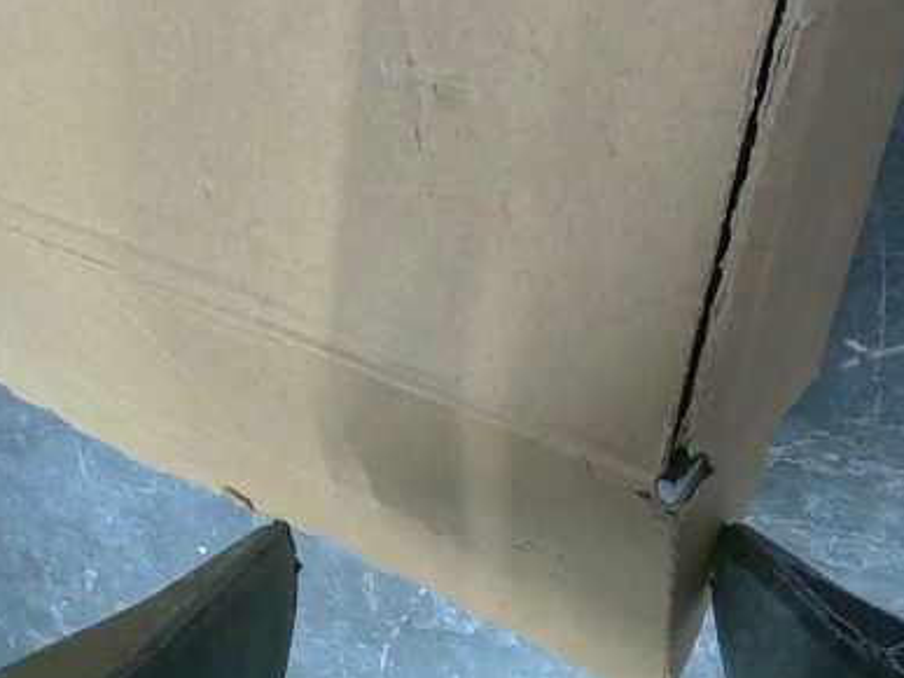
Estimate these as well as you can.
[INFO] the cardboard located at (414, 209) lateral offset from the jaws (cm): left 1.1
[INFO] remaining stroke from the fingertips to the cardboard (cm): 2.1
